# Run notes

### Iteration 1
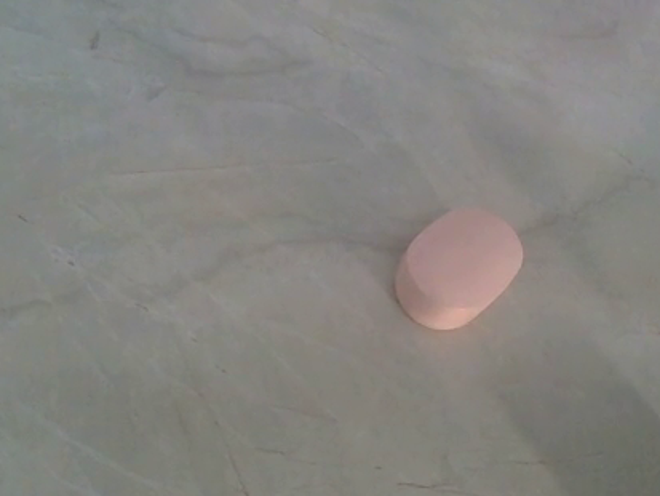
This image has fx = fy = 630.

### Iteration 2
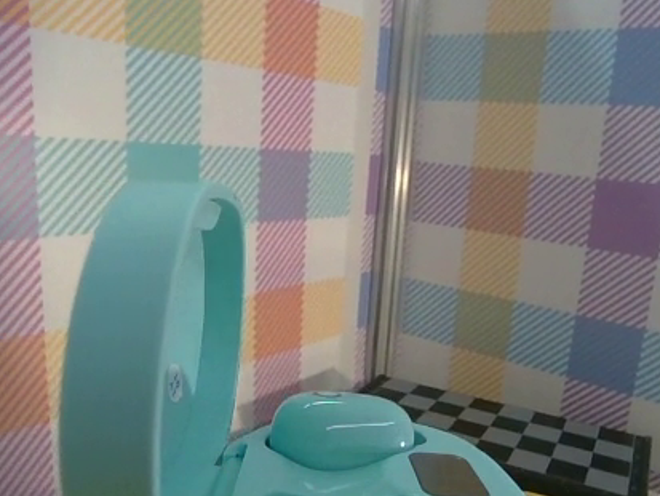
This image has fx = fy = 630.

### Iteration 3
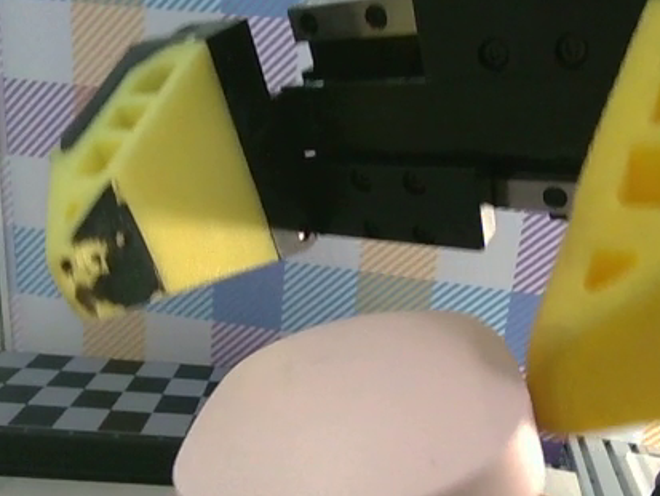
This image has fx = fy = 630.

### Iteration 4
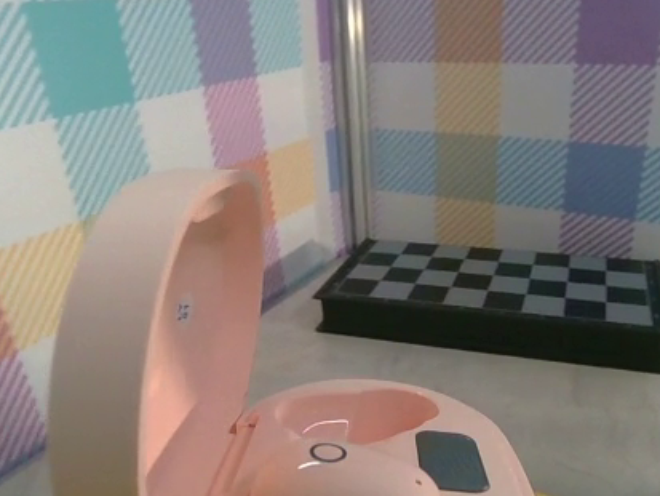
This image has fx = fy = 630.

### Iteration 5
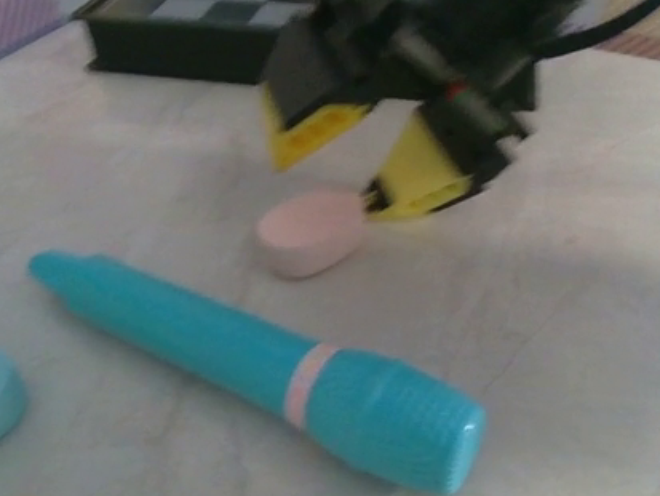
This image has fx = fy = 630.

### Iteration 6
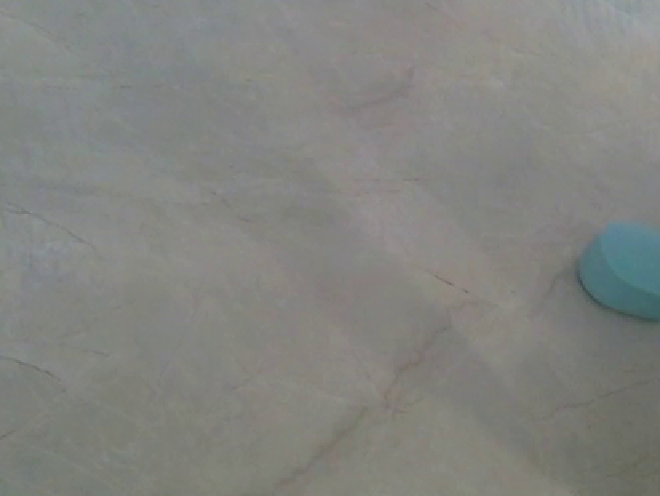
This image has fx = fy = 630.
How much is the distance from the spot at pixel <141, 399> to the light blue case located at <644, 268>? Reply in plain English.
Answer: Taking depth into account, the spot at pixel <141, 399> and the light blue case located at <644, 268> are 22.6 centimetres apart.
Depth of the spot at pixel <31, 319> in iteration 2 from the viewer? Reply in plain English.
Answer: In camera coordinates, the spot at pixel <31, 319> in iteration 2 has a depth of 57.8 centimetres.
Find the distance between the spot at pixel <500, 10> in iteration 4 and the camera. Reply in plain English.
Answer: Judging by eye, the spot at pixel <500, 10> in iteration 4 is 74.5 centimetres from the camera.
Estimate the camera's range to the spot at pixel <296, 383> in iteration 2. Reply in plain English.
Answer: Looking through the camera, the spot at pixel <296, 383> in iteration 2 is about 87.0 centimetres away.
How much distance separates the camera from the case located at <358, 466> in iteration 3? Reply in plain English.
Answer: The depth of the case located at <358, 466> in iteration 3 is 5.4 centimetres.
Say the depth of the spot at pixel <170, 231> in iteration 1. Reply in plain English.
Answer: The spot at pixel <170, 231> in iteration 1 lies at roughly 26.4 centimetres from the camera.
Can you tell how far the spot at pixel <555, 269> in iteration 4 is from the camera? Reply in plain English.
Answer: The distance from the camera to the spot at pixel <555, 269> in iteration 4 comes out to 69.3 centimetres.
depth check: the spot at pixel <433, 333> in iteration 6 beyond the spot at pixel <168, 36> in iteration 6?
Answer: no
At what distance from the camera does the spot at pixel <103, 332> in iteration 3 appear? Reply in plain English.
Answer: The distance between the lens and the spot at pixel <103, 332> in iteration 3 is 81.4 centimetres.
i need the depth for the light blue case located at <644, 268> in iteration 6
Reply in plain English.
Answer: The light blue case located at <644, 268> in iteration 6 has a depth from the camera of 28.4 centimetres.
